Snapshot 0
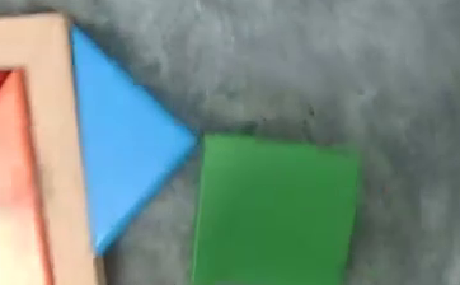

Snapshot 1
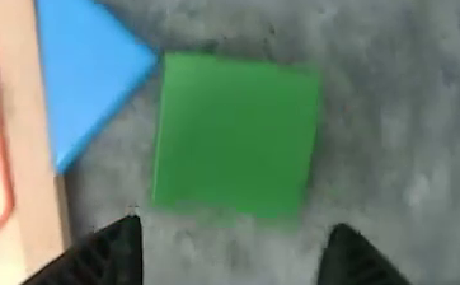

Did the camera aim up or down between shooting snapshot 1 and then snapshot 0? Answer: up
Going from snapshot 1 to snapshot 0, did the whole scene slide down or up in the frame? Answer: down
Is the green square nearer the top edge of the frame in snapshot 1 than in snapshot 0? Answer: yes
